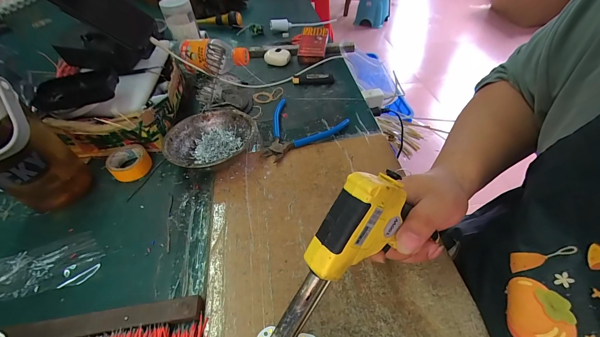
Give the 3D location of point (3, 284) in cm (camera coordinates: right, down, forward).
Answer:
(-32.2, 12.6, 29.4)

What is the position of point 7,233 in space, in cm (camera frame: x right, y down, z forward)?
(-36.6, 8.1, 33.9)

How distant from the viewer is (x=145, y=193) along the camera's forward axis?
1.217 ft

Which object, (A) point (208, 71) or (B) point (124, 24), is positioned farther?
(A) point (208, 71)

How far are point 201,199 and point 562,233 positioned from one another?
36.6 cm

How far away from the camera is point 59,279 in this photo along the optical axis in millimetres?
297

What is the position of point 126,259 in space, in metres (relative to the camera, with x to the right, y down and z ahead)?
(-0.199, 0.104, 0.311)

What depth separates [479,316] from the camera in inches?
9.96

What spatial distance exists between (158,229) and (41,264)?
0.127 meters

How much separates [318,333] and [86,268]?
10.38 inches

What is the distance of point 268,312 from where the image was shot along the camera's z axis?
26.3 centimetres

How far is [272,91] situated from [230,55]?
102mm

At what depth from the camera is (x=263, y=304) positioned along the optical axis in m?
0.268

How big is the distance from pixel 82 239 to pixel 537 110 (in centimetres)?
54.2

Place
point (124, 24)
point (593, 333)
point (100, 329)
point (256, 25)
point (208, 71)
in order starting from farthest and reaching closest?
point (256, 25) → point (208, 71) → point (124, 24) → point (100, 329) → point (593, 333)

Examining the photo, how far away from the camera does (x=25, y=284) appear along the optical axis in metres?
0.294

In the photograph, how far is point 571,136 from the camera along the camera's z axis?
0.214m

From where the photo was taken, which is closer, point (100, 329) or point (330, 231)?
point (330, 231)

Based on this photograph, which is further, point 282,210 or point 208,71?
point 208,71

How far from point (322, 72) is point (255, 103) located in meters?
0.152

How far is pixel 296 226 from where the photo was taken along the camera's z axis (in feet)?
1.063

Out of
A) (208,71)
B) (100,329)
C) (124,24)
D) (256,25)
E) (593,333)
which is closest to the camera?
(593,333)

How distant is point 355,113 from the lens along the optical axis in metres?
0.465
